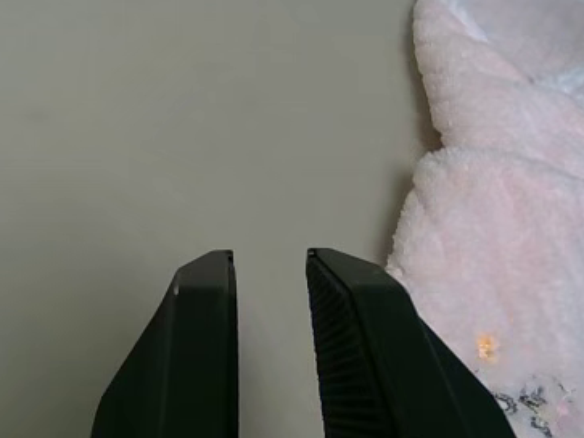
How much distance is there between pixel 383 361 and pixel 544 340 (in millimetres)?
120

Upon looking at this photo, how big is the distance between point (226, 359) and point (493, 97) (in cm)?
19.7

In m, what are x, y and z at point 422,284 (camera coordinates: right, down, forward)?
(0.034, 0.017, 0.175)

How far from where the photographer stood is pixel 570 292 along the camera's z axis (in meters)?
0.18

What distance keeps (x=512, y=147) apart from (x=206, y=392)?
7.15 inches

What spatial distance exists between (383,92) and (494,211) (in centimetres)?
9.5

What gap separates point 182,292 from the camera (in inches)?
3.01

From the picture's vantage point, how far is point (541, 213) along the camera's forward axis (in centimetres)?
19.3

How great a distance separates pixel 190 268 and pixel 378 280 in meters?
0.03

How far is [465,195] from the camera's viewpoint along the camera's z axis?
0.19 m

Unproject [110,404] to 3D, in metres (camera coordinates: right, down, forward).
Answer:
(-0.019, 0.020, 0.066)

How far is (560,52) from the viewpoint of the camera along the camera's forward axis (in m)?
0.30

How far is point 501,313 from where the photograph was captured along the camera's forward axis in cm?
17.4

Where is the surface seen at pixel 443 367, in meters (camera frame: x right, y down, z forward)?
(0.016, 0.016, 0.071)

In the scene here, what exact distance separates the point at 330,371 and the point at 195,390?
0.03 m

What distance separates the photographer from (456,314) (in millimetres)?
171

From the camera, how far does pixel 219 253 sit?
0.313 feet

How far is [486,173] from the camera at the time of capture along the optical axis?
0.20 meters
